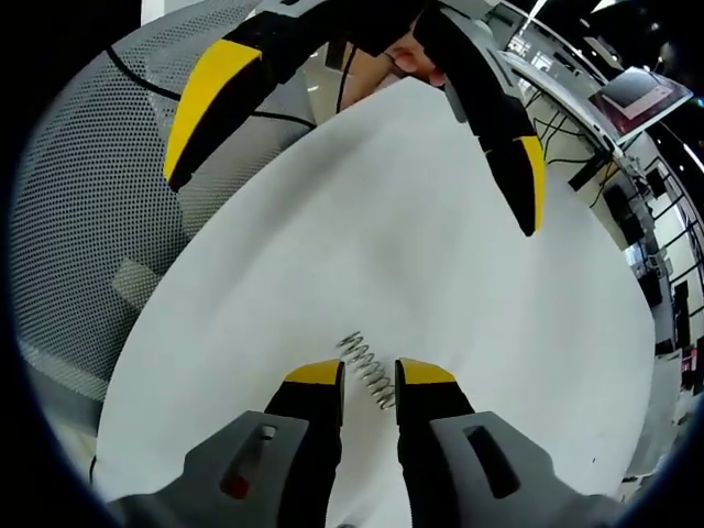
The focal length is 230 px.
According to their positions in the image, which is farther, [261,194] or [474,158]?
[474,158]

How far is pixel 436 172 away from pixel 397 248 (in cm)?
10.6

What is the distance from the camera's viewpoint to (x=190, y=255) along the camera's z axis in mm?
136

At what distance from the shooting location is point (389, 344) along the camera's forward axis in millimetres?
139

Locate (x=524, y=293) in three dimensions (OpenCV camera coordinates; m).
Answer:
(0.151, 0.031, 0.178)

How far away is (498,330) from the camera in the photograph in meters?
0.16

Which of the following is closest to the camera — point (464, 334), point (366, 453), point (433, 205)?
point (366, 453)

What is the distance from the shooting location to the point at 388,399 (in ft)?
0.41

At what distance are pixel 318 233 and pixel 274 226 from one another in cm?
3.3

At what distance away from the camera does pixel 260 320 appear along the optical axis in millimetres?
130

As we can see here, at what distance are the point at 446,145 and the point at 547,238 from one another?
17.2 centimetres

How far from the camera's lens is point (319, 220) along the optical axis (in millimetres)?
167

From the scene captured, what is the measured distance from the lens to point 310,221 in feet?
0.54

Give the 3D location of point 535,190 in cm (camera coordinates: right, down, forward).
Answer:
(7.6, -3.0, 7.9)

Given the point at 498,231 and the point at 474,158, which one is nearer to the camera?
the point at 498,231

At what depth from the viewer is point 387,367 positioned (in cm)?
13.3

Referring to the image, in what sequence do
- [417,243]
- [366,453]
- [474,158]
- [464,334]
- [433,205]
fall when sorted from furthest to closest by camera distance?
[474,158] > [433,205] > [417,243] > [464,334] > [366,453]

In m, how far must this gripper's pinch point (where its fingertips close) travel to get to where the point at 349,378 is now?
0.01

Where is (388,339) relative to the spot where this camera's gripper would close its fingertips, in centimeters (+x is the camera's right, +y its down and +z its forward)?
(1.3, -1.1, 1.5)

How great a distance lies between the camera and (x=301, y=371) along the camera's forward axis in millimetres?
90

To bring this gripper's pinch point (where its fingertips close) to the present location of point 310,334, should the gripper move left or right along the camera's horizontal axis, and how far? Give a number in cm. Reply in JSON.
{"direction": "left", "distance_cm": 3.5}

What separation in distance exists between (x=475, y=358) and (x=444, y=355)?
0.090ft

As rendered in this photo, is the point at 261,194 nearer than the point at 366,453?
No

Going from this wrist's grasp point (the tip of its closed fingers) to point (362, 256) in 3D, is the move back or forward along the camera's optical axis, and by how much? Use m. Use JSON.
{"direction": "forward", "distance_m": 0.036}

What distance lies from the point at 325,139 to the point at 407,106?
0.16 meters

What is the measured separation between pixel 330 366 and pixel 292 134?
21.1cm

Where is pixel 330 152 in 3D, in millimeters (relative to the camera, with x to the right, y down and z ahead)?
(-29, -100, 200)
